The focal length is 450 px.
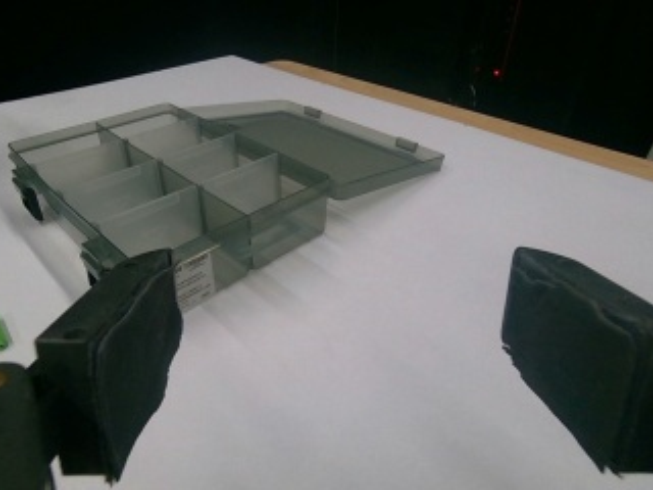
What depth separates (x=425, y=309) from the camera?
0.793 ft

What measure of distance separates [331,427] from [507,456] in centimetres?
6.9

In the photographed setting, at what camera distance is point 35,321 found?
223 millimetres

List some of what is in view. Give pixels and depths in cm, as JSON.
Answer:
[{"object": "small white label", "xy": [192, 280], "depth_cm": 22.4}]

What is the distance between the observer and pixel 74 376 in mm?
60

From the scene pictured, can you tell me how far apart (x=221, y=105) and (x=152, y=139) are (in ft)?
0.586

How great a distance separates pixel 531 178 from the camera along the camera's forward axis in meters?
0.369

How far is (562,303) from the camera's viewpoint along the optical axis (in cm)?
8.0

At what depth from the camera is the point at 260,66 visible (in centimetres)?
63.7

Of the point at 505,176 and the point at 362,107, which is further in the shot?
the point at 362,107

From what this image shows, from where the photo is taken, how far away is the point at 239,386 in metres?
0.197

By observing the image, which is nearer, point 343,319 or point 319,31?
point 343,319

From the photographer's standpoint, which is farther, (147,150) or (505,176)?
(505,176)

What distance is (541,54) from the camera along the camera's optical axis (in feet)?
5.186

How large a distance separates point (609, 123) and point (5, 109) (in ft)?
5.346

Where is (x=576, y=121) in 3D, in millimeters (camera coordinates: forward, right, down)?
(1530, 836, -415)

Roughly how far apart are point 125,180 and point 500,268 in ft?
0.782

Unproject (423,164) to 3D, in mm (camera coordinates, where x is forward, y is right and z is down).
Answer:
(357, 76, -64)
